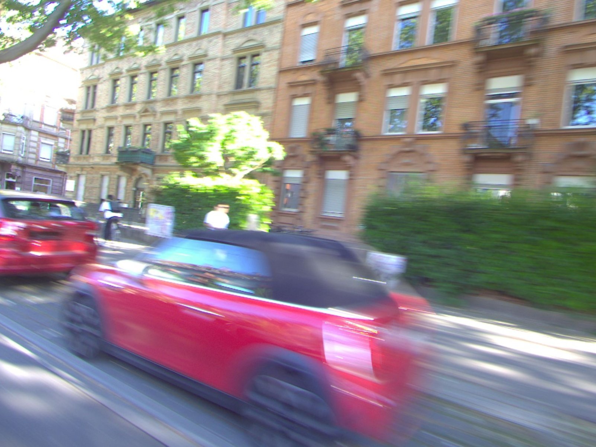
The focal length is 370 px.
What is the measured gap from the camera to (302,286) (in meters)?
2.60

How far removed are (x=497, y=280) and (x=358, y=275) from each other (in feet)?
18.8

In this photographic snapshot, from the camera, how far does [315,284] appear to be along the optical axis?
2.62m

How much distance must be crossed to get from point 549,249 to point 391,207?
11.4ft

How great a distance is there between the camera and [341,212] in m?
17.4

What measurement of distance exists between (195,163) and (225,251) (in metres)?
12.6

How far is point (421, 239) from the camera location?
870 centimetres

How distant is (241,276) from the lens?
3.07 metres

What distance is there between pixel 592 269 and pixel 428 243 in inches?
124

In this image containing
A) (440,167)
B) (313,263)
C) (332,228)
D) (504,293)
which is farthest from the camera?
(332,228)

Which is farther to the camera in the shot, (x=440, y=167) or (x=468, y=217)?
(x=440, y=167)

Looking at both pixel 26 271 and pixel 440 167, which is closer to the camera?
pixel 26 271

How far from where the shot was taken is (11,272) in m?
5.48

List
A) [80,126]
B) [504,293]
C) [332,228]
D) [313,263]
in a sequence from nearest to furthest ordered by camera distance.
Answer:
[313,263]
[504,293]
[332,228]
[80,126]

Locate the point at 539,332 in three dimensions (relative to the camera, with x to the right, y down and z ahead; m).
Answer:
(4.58, 1.97, 6.81)

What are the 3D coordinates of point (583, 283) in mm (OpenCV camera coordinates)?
(5601, 1130, 7075)

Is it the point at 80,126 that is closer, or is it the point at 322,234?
the point at 322,234

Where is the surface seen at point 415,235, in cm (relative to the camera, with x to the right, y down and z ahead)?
(289, 28, 900)

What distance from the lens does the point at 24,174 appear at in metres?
41.0

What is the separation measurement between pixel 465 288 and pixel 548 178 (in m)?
7.29

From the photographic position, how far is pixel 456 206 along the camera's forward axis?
8.35 metres

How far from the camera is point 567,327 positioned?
23.8 feet

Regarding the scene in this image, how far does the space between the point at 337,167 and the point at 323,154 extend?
976mm
